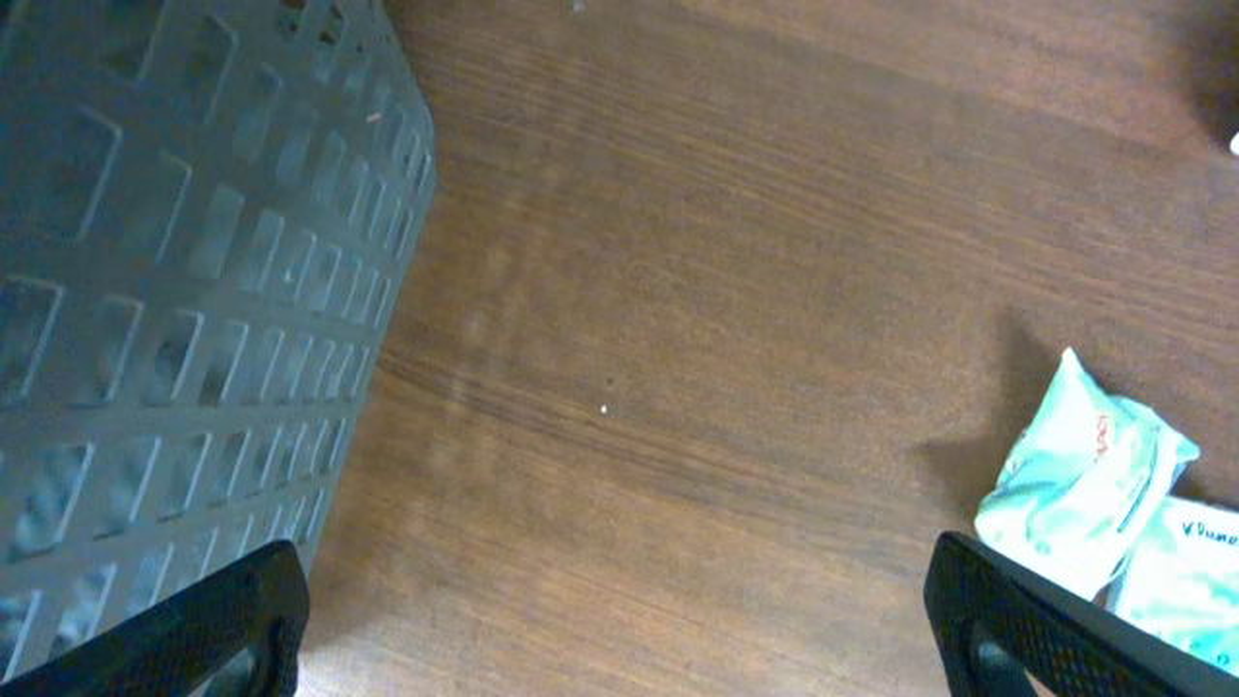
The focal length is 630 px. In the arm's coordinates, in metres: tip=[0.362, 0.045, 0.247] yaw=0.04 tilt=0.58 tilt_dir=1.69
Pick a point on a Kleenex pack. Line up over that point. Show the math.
Kleenex pack: at (1098, 457)
Where the gripper would land: (643, 469)
Offset right in the image ≈ 0.222 m
Offset up in the image ≈ 0.009 m
Image right, in the arm's axes = (cos(yaw), sin(yaw)) = (cos(0.04), sin(0.04)) = (0.999, 0.040)
Image up, in the arm's axes = (-sin(yaw), cos(yaw)) = (-0.040, 0.999)
Move = offset right × image right + offset up × image up = 0.222 × (0.999, 0.040) + 0.009 × (-0.040, 0.999) = (0.221, 0.018) m
Goal = tip + move = (0.362, 0.045) + (0.221, 0.018) = (0.583, 0.063) m
Length of the move = √(0.221² + 0.018²) = 0.222 m
Already lined up (within 0.02 m)? 0.222 ≥ 0.02, so no
